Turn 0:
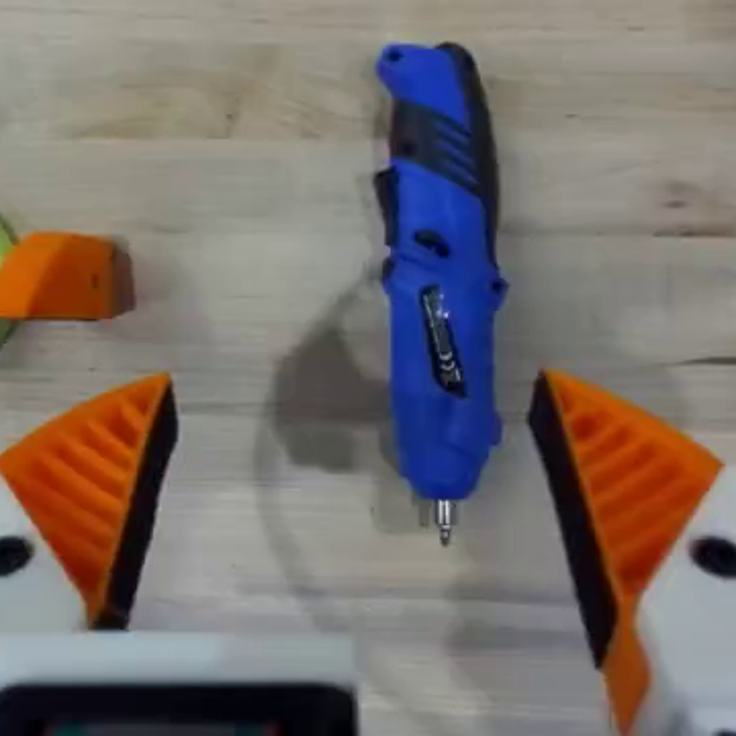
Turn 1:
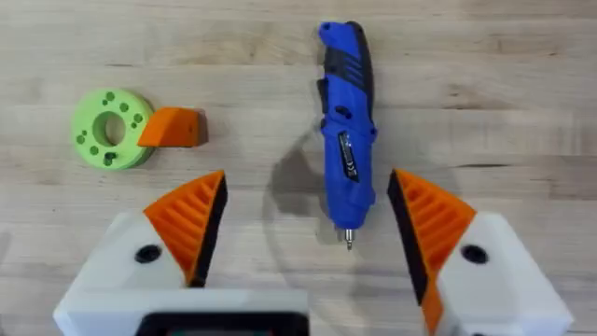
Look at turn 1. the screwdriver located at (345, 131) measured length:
19.9 centimetres
